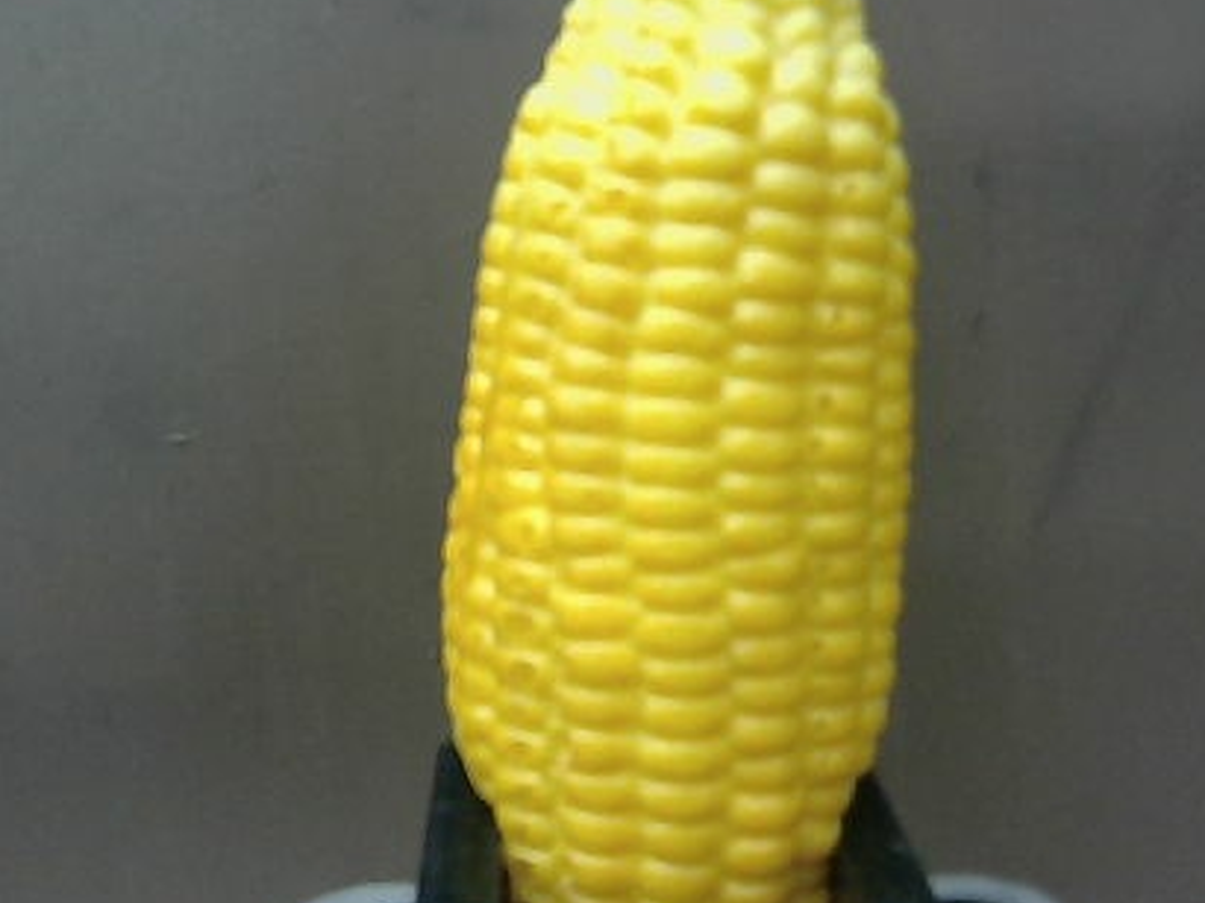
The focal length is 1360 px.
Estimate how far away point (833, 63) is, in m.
0.12
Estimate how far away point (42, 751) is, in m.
0.20
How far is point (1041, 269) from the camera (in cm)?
16.7
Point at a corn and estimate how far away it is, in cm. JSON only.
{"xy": [686, 416], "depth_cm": 12.0}
